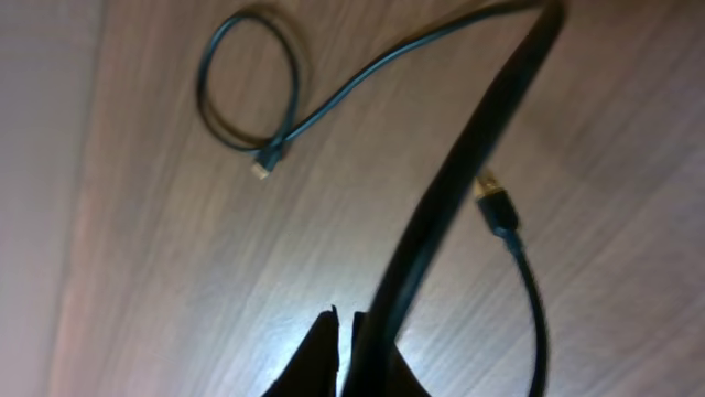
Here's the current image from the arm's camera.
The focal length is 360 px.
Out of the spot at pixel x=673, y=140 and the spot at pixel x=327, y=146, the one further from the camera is the spot at pixel x=327, y=146.
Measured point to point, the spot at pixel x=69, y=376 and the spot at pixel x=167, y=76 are 43.1 cm apart.
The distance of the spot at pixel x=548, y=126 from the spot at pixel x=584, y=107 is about 1.8 cm.
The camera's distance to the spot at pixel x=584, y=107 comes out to 18.1 cm.
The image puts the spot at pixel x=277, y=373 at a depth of 30.4 cm.
